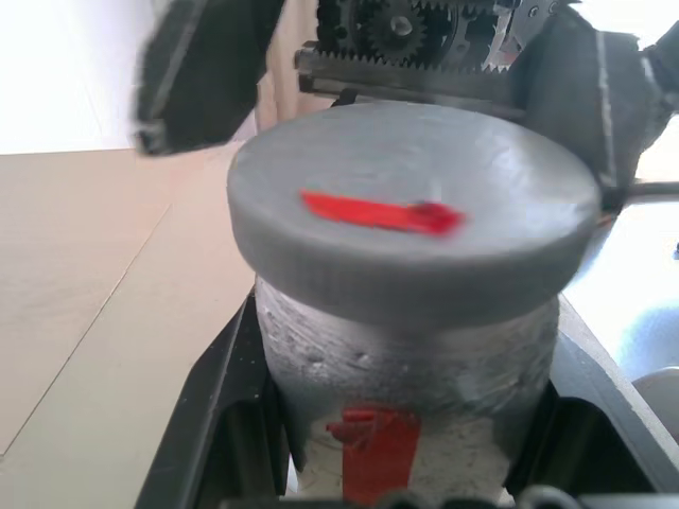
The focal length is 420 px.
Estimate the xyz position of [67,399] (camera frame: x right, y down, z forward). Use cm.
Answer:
(-18.7, 9.8, 27.9)

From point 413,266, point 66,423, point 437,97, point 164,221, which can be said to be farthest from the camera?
point 164,221

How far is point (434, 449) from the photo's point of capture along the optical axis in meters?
0.06

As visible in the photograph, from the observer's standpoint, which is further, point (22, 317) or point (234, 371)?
point (22, 317)

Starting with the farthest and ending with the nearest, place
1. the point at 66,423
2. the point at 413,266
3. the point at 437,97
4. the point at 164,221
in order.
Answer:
the point at 164,221
the point at 66,423
the point at 437,97
the point at 413,266

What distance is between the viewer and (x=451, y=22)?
0.11 meters

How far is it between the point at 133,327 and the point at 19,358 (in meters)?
0.08

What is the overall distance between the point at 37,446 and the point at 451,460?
291 millimetres

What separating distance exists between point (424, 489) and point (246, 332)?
0.04m

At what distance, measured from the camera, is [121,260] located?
41.7 centimetres

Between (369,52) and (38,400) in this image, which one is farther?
(38,400)

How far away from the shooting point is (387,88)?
11.7 centimetres

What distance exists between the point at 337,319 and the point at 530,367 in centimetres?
2.8

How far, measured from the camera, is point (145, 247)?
43.4 centimetres

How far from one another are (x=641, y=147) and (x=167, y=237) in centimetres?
45.1

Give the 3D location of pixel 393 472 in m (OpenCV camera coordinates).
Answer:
(0.008, 0.033, 0.063)

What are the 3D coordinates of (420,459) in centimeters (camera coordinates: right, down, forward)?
(1.2, 3.0, 6.1)

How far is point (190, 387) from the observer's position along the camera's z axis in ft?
0.20

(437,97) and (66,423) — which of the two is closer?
(437,97)

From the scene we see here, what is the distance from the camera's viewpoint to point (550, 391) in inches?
2.43

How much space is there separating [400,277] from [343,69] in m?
0.09

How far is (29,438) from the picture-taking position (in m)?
0.26

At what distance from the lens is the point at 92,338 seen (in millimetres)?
327
